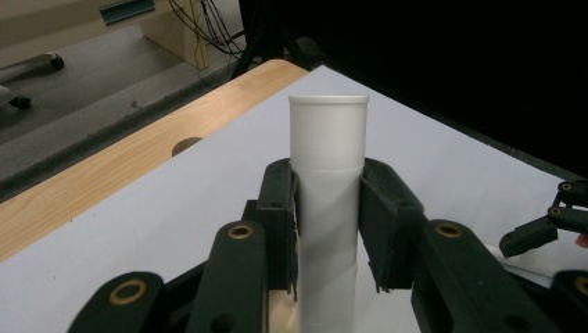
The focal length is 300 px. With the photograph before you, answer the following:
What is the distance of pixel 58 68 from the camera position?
1.560m

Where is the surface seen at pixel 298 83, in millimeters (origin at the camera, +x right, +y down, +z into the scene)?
(7, -127, 462)

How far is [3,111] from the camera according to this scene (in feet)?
4.352

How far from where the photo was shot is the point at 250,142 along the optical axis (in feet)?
1.234

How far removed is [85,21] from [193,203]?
120.6 centimetres

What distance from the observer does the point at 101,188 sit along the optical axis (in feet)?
1.147

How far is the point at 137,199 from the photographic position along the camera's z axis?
0.316 meters

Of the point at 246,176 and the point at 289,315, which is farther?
the point at 246,176

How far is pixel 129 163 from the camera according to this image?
37.6cm

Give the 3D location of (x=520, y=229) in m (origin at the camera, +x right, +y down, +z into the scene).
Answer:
(0.174, 0.048, 0.230)

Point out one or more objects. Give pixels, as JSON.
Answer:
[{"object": "tube", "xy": [329, 160]}]

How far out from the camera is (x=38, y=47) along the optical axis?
3.487 ft

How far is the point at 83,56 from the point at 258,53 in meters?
1.030

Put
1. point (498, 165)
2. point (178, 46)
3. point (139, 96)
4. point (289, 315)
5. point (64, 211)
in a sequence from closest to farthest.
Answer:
point (289, 315) → point (64, 211) → point (498, 165) → point (139, 96) → point (178, 46)

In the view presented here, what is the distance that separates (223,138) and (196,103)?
0.115 m

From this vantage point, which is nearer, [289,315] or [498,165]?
[289,315]

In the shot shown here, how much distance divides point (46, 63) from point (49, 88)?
0.712 feet

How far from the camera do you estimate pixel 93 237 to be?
0.935ft
